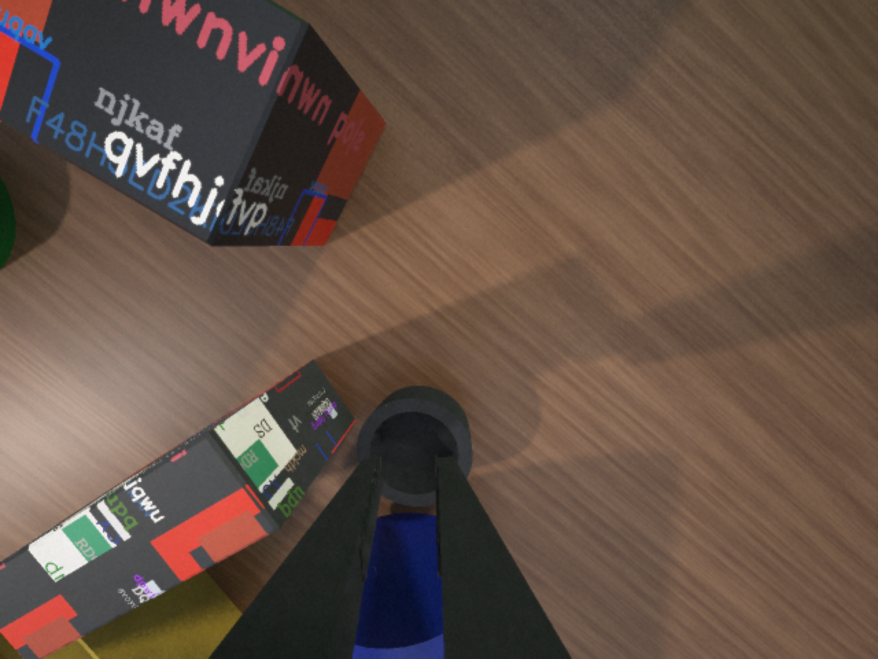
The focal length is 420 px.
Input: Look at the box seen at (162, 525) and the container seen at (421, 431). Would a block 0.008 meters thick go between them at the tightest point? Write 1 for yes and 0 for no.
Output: 0
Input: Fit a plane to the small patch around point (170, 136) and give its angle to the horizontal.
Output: 0 deg
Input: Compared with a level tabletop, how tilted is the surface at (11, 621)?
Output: 0 deg
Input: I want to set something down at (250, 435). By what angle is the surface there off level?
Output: 90 deg
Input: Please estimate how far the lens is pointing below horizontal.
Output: 77 deg
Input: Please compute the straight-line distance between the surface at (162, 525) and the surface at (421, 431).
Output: 0.079 meters
